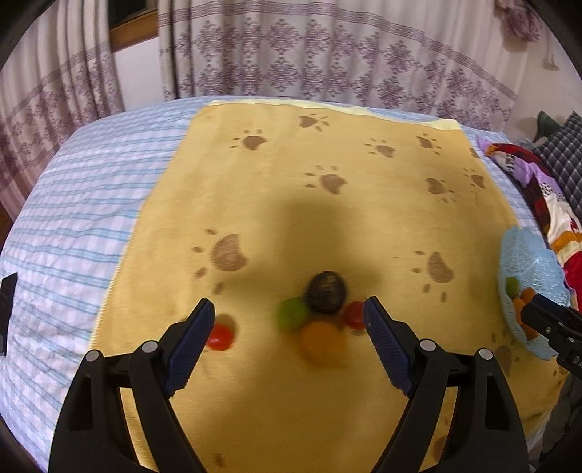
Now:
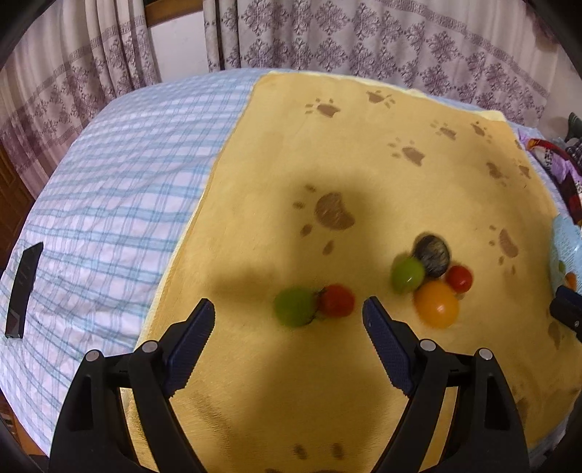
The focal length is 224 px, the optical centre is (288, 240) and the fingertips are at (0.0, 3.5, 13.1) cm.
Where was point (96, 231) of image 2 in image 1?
[56, 268]
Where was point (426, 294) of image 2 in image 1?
[305, 335]
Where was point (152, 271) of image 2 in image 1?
[94, 304]
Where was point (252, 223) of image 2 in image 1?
[161, 267]
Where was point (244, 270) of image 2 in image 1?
[153, 307]
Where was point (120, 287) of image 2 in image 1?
[73, 317]
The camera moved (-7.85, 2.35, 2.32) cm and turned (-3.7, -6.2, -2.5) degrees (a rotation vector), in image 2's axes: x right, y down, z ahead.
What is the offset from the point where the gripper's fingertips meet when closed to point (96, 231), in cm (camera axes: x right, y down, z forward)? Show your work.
Match in image 1: (56, 268)
Lens distortion: too large to triangulate
Depth ≈ 19.8 cm
Right of the camera ≈ -23.4 cm
Down from the camera ≈ -1.1 cm
Offset = (right, down, depth) − fingertips = (-23.4, -1.1, 19.8) − (0.0, 3.5, 13.1) = (-23.4, -4.6, 6.7) cm
Would closing now pinch that exact spot? no
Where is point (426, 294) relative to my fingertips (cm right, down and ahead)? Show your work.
Match in image 1: (305, 335)
Lens distortion: too large to triangulate
Depth ≈ 15.1 cm
Right of the camera ≈ 11.0 cm
Down from the camera ≈ 4.4 cm
Offset = (right, down, depth) − fingertips = (11.0, 4.4, 15.1) − (0.0, 3.5, 13.1) = (11.0, 0.9, 2.0) cm
Would closing now pinch that exact spot? no
